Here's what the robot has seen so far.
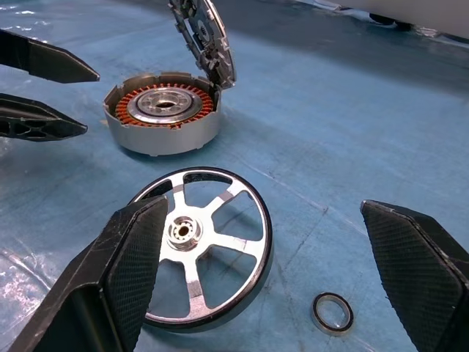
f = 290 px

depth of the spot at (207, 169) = 169 millimeters
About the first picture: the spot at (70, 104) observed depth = 294 millimeters
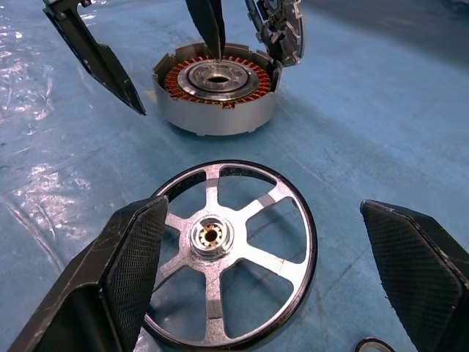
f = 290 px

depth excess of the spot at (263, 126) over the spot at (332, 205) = 51 millimeters
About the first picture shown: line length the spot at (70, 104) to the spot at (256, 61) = 235 millimeters
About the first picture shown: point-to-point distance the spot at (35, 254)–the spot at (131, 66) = 274 millimeters
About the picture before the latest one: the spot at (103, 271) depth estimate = 61 millimeters
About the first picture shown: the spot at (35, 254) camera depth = 166 millimeters
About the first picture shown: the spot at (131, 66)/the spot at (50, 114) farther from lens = The spot at (131, 66)
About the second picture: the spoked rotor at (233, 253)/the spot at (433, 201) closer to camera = The spoked rotor at (233, 253)
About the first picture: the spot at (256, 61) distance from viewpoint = 389 millimeters
